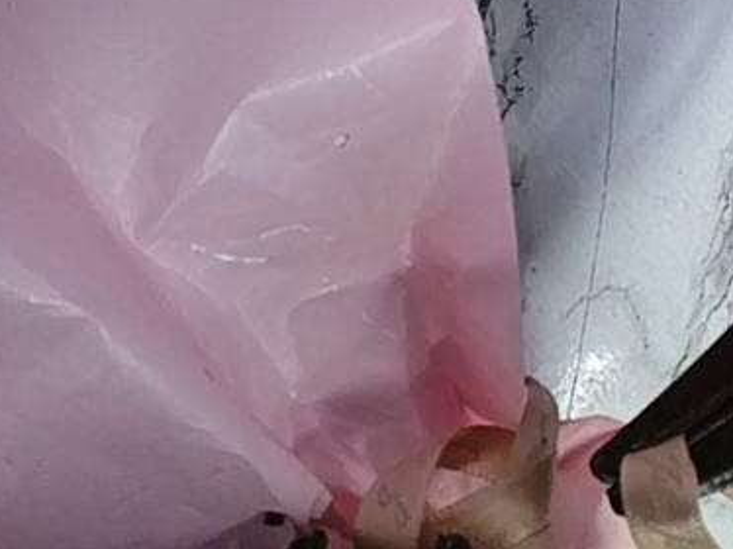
Operator: I'd like to know the distance between point [612, 102] and point [389, 532]. Report lengths in m. Leave out the unit.
Robot: 0.134
Operator: camera distance: point [296, 373] less than point [545, 367]?
Robot: yep
Operator: Now determine: point [612, 102] or point [381, 116], which is farther from the camera?
Robot: point [612, 102]
